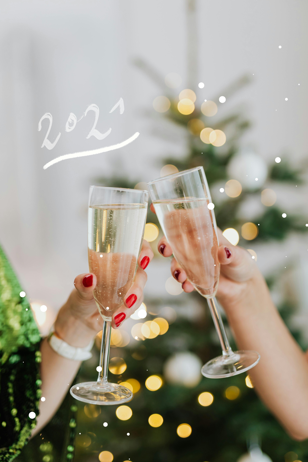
| pixel (161, 332) distance from viewpoint (cm) | 79.3 |
| the white watch at pixel (69, 348) to the champagne flute at pixel (112, 273) depth separation (cm) | 12.5 |
| pixel (302, 280) depth (cm) | 78.9 |
| further back: the white christmas ornament at pixel (183, 369) or pixel (275, 124) | pixel (275, 124) |
| depth at pixel (257, 326) (cm) | 59.5 |
| Euclidean distance the white christmas ornament at pixel (183, 369) to the white watch at pixel (69, 348) (cm) | 26.1 |
